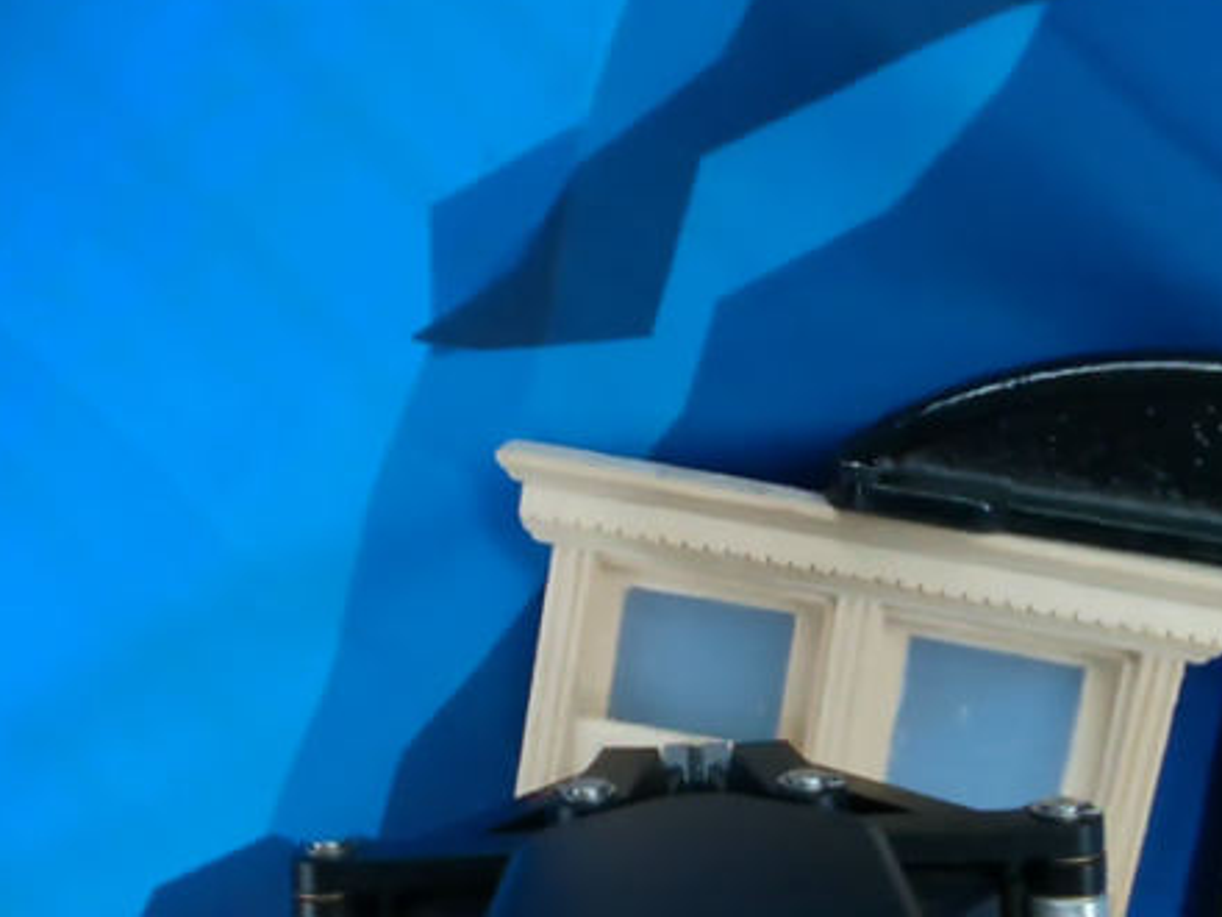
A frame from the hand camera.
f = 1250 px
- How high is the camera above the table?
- ~28.1 cm
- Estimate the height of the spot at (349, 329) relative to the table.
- ~0.0 cm
